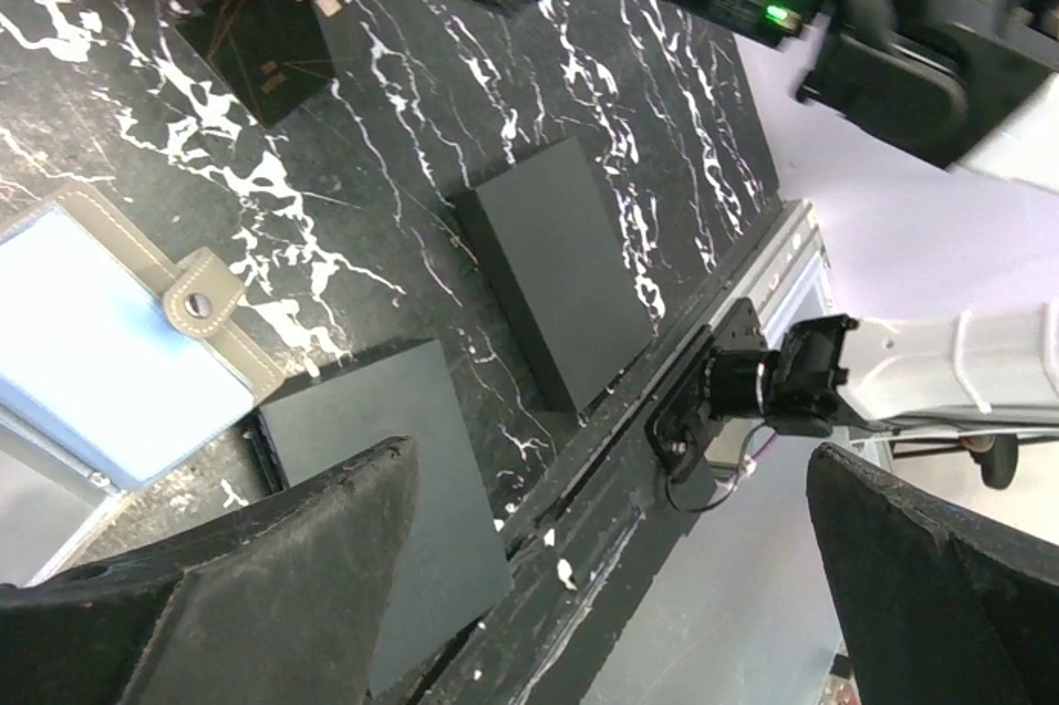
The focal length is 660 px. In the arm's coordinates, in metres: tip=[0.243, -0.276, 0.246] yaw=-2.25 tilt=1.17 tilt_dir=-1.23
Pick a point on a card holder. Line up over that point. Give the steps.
Card holder: pixel (124, 367)
Spot straight below the gripper: (243, 422)
Gap right in the image ≈ -0.042 m
Gap up in the image ≈ 0.022 m
Image right, in the arm's axes = (cos(yaw), sin(yaw)) = (cos(-2.25), sin(-2.25)) = (-0.628, -0.778)
Image up, in the arm's axes = (-sin(yaw), cos(yaw)) = (0.778, -0.628)
Move = gap right * image right + gap up * image up = -0.042 * (-0.628, -0.778) + 0.022 * (0.778, -0.628) = (0.043, 0.019) m
Target = tip + move = (0.243, -0.276) + (0.043, 0.019) = (0.286, -0.257) m
Distance to move = sqrt(0.043^2 + 0.019^2) = 0.047 m
Already lined up (within 0.02 m)? 0.047 >= 0.02, so no
